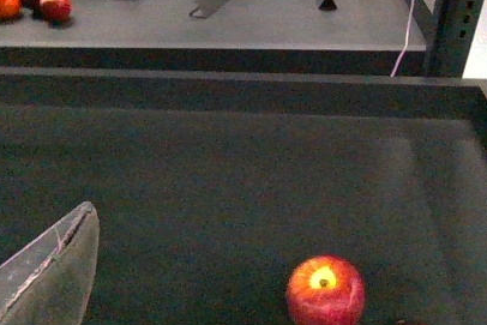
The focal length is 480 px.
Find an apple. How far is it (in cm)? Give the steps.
Pixel: (325, 296)
Endpoints: (287, 297), (365, 297)
Size in the image = 365 − 287 = 78 px
Physical size ≈ 8.0 cm
Distance = focal length × physical size ÷ size in the image = 480 × 8.0 ÷ 78 = 49.2 cm
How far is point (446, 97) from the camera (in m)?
0.779
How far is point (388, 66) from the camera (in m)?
0.868
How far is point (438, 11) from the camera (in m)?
0.765
